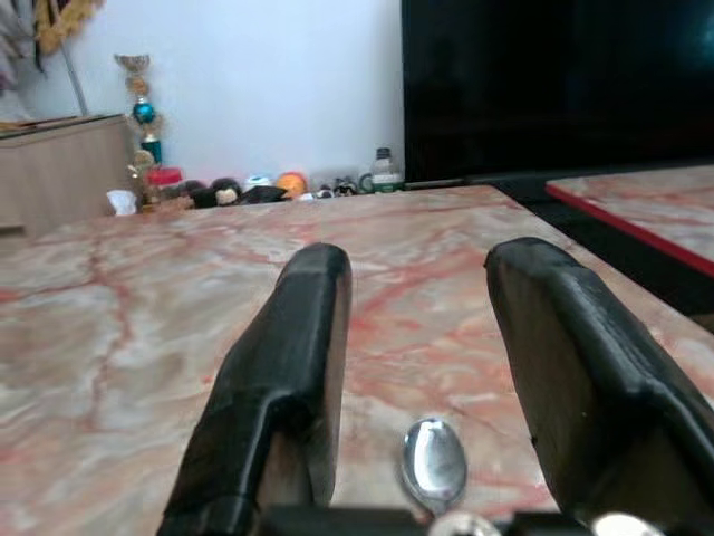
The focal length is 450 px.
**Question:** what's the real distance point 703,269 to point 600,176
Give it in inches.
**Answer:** Estimated: 19 inches.

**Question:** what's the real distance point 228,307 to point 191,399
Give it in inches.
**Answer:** Estimated: 6 inches.

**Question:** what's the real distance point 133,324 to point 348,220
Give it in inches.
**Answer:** Estimated: 17 inches.

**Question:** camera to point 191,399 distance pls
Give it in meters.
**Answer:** 0.36 meters, roughly.

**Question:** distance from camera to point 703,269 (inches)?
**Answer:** About 21 inches from the camera.

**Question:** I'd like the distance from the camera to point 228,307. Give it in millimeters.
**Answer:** Around 502 millimeters.

